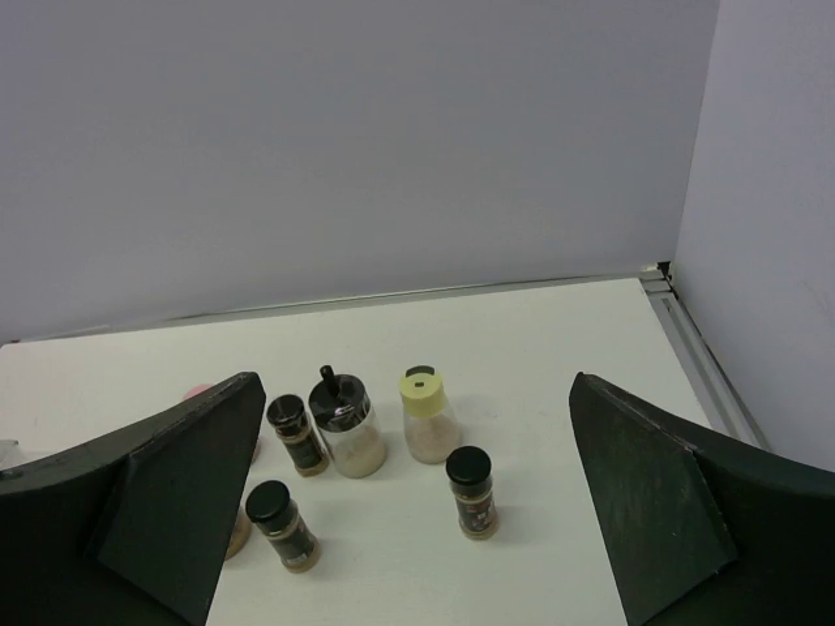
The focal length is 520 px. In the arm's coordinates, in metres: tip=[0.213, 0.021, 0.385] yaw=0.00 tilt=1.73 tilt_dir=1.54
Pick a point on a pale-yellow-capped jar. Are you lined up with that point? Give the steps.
Pale-yellow-capped jar: pixel (431, 424)
Spot straight below the gripper: below the picture
Gap right in the picture ≈ -0.040 m
Gap up in the picture ≈ 0.242 m
Picture right, in the arm's axes = (cos(yaw), sin(yaw)) = (cos(0.00), sin(0.00)) = (1.000, 0.000)
Picture up, in the arm's axes = (-sin(yaw), cos(yaw)) = (0.000, 1.000)
Move = gap right · picture right + gap up · picture up = -0.040 · (1.000, 0.000) + 0.242 · (0.000, 1.000) = (-0.040, 0.242) m
New position = tip + move = (0.213, 0.021) + (-0.040, 0.242) = (0.173, 0.263) m
Distance to move = √((-0.040)² + 0.242²) = 0.245 m
Lined up (within 0.02 m)? 0.245 ≥ 0.02, so no
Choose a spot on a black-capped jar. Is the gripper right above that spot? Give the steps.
Black-capped jar: pixel (270, 507)
Spot straight below the gripper: below the picture
Gap right in the picture ≈ -0.179 m
Gap up in the picture ≈ 0.135 m
Picture right, in the arm's axes = (cos(yaw), sin(yaw)) = (cos(0.00), sin(0.00)) = (1.000, 0.000)
Picture up, in the arm's axes = (-sin(yaw), cos(yaw)) = (0.000, 1.000)
Move = gap right · picture right + gap up · picture up = -0.179 · (1.000, 0.000) + 0.135 · (0.000, 1.000) = (-0.179, 0.135) m
New position = tip + move = (0.213, 0.021) + (-0.179, 0.135) = (0.034, 0.156) m
Distance to move = √((-0.179)² + 0.135²) = 0.224 m
Lined up (within 0.02 m)? 0.224 ≥ 0.02, so no
